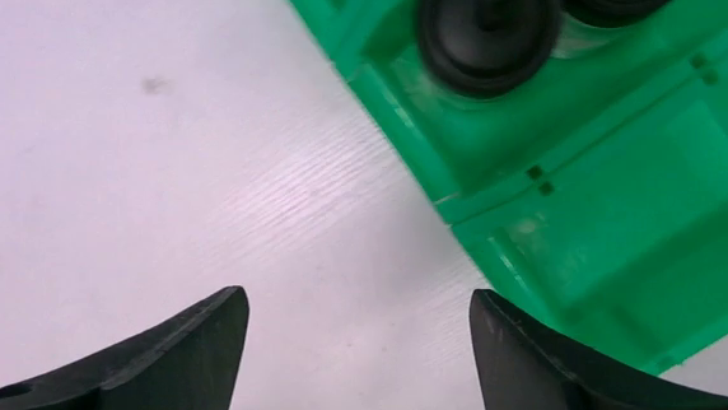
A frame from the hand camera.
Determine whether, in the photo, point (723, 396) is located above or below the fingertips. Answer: Below.
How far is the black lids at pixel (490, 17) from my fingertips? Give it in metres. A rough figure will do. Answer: 0.13 metres.
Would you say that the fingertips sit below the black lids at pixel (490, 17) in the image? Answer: Yes.
